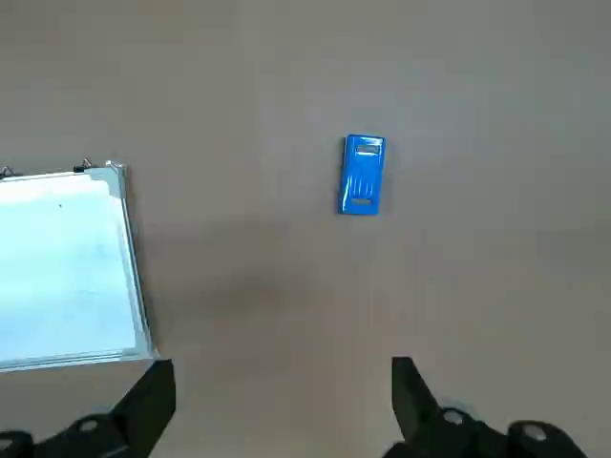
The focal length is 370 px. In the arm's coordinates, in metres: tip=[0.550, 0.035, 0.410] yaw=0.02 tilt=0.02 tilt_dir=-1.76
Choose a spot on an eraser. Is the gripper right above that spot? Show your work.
Eraser: at (363, 173)
Spot straight below the gripper: (303, 230)
Gap right in the picture ~ 0.084 m
Gap up in the picture ~ 0.084 m
Picture right, in the arm's axes = (cos(yaw), sin(yaw)) = (cos(0.02), sin(0.02)) = (1.000, 0.020)
Picture up, in the arm's axes = (-sin(yaw), cos(yaw)) = (-0.020, 1.000)
Move = gap right * picture right + gap up * picture up = 0.084 * (1.000, 0.020) + 0.084 * (-0.020, 1.000) = (0.082, 0.086) m
Goal = tip + move = (0.550, 0.035) + (0.082, 0.086) = (0.632, 0.121) m
Distance to move = sqrt(0.082**2 + 0.086**2) = 0.119 m
Lined up (within 0.02 m)? 0.119 >= 0.02, so no
